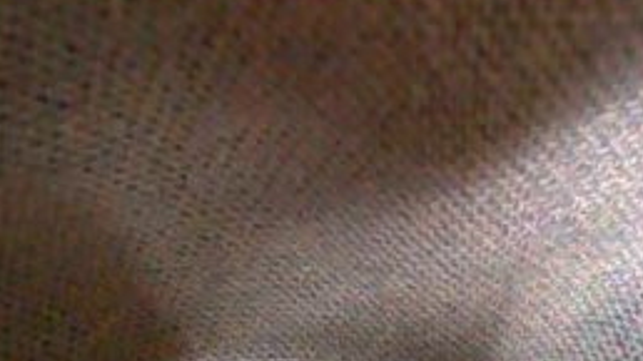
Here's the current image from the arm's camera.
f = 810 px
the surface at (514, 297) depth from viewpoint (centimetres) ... 8.8
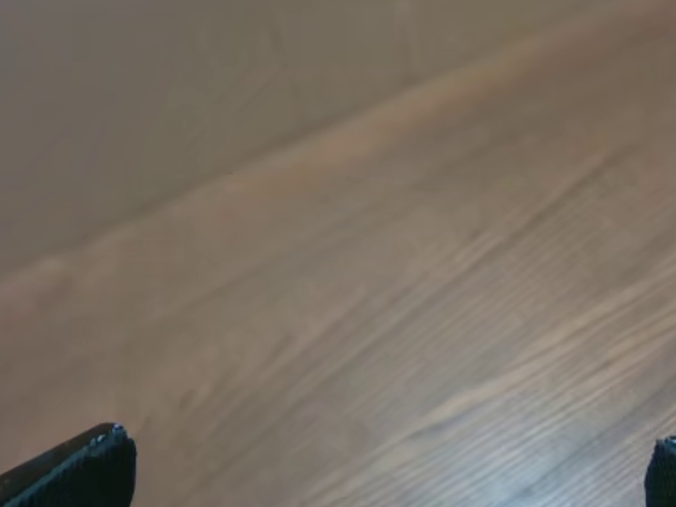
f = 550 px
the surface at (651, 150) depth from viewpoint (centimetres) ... 47.5
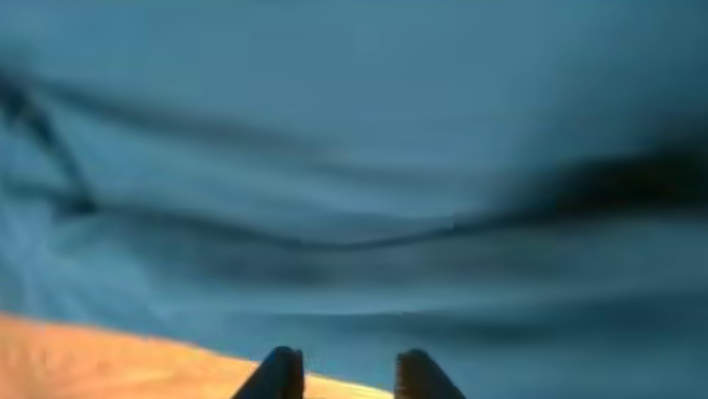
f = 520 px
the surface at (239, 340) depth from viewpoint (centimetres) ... 28.3
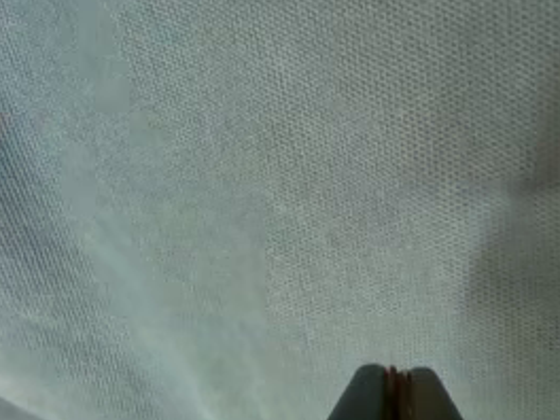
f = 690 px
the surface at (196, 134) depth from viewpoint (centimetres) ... 14.4
